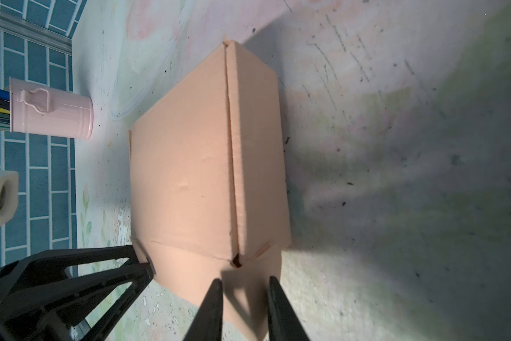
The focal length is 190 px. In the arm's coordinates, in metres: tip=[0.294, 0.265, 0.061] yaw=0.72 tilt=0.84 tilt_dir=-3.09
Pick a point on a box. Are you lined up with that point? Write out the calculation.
Box: at (189, 175)
Spot straight below the gripper: (241, 286)
Gap right in the picture ≈ -0.035 m
Gap up in the picture ≈ 0.051 m
Picture right, in the arm's axes = (cos(yaw), sin(yaw)) = (cos(0.72), sin(0.72)) = (0.752, 0.659)
Picture up, in the arm's axes = (-sin(yaw), cos(yaw)) = (-0.659, 0.752)
Move = gap right × picture right + gap up × picture up = -0.035 × (0.752, 0.659) + 0.051 × (-0.659, 0.752) = (-0.060, 0.015) m
Goal = tip + move = (0.294, 0.265) + (-0.060, 0.015) = (0.234, 0.280) m
Length of the move = √((-0.060)² + 0.015²) = 0.062 m
Lined up (within 0.02 m)? 0.062 ≥ 0.02, so no
